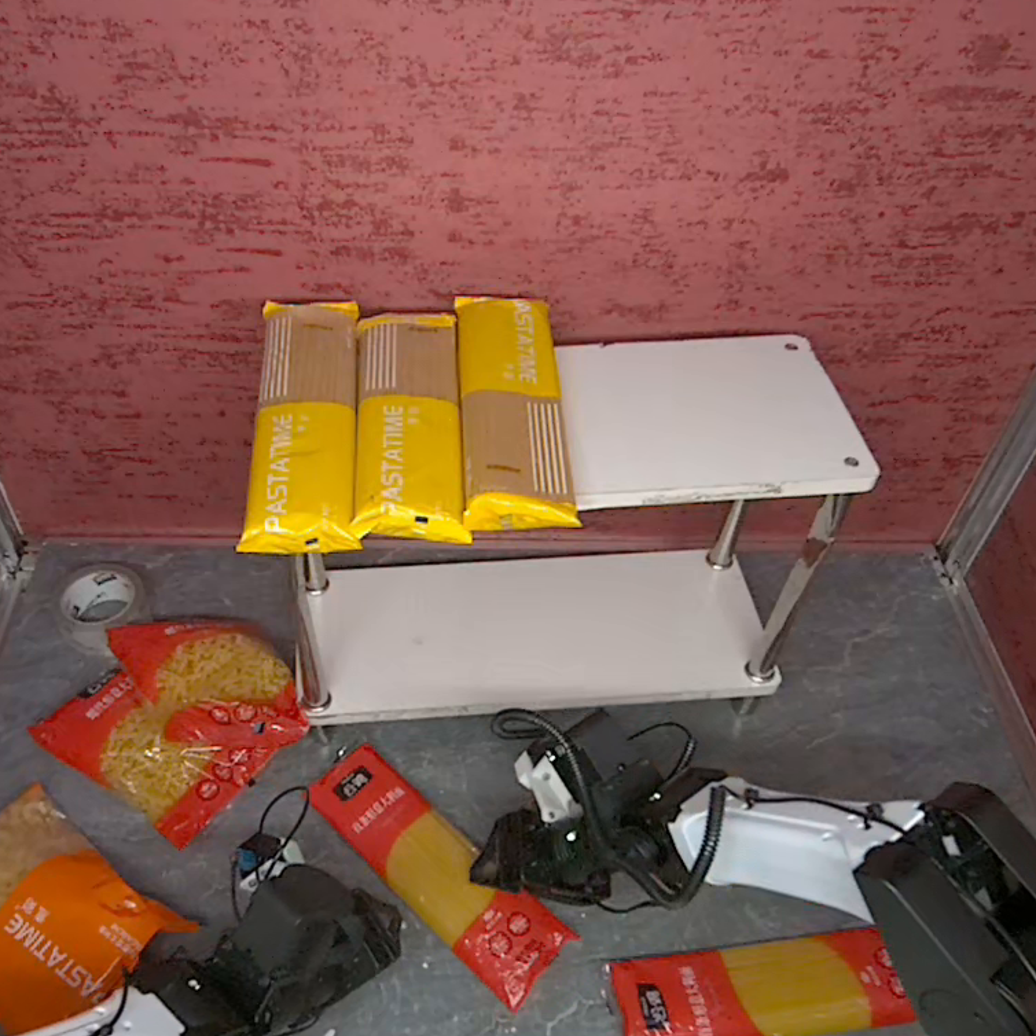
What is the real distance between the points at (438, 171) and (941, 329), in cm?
55.0
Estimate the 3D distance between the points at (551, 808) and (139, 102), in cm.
70.3
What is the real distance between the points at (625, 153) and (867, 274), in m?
0.283
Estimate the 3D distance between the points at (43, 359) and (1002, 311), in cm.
100.1
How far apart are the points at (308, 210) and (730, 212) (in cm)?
39.3
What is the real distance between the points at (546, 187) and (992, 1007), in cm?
74.8
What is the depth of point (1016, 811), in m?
1.009
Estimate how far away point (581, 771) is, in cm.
76.9
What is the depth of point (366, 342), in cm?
87.6
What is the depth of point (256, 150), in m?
0.882
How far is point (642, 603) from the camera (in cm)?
111.1
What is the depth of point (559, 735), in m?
0.766
